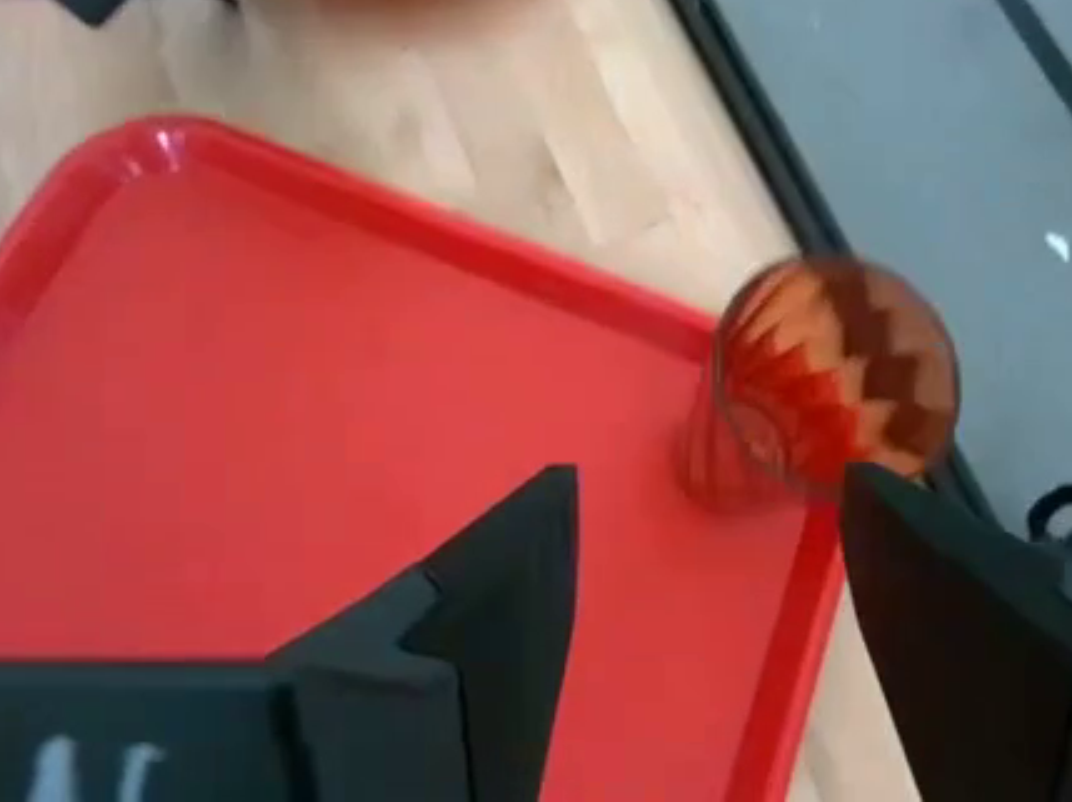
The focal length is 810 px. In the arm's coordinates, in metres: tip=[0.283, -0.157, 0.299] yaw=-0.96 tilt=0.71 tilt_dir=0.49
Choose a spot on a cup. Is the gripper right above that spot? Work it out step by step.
Cup: at (825, 391)
Spot straight below the gripper: (581, 605)
Error right in the image ≈ 0.104 m
Error up in the image ≈ 0.091 m
Image right, in the arm's axes = (cos(yaw), sin(yaw)) = (cos(-0.96), sin(-0.96)) = (0.574, -0.819)
Image up, in the arm's axes = (-sin(yaw), cos(yaw)) = (0.819, 0.574)
Move = error right · image right + error up · image up = 0.104 · (0.574, -0.819) + 0.091 · (0.819, 0.574) = (0.134, -0.033) m
Goal = tip + move = (0.283, -0.157) + (0.134, -0.033) = (0.417, -0.190) m
Distance to move = √(0.134² + (-0.033)²) = 0.138 m
Lined up (within 0.02 m)? 0.138 ≥ 0.02, so no
